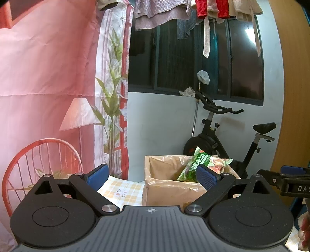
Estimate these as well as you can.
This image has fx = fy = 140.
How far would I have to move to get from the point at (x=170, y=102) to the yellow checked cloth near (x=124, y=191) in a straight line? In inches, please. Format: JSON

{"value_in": 47.0}

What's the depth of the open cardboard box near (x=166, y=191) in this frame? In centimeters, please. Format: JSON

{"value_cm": 35.1}

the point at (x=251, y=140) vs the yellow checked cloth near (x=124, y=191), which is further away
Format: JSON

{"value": "point at (x=251, y=140)"}

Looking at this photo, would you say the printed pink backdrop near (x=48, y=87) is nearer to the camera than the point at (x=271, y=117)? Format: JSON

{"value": true}

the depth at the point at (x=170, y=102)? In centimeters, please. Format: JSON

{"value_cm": 160.8}

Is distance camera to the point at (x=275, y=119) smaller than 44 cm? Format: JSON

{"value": false}

